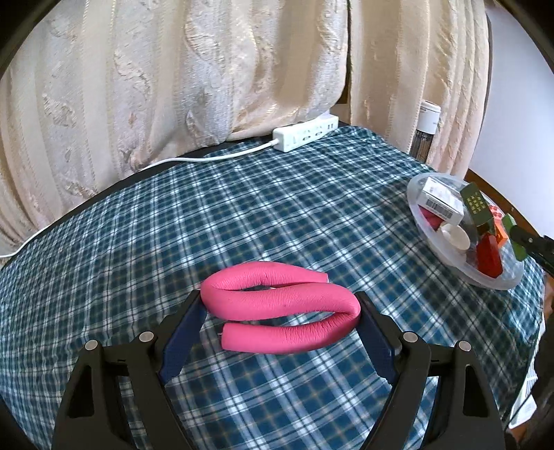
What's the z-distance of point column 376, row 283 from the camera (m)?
0.192

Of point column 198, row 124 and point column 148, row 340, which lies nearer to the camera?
point column 148, row 340

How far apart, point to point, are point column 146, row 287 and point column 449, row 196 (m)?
0.387

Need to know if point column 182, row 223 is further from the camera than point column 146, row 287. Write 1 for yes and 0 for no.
1

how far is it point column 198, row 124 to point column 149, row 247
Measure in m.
0.251

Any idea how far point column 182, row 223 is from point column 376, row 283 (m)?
0.243

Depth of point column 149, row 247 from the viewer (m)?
0.237

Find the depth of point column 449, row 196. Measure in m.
0.212

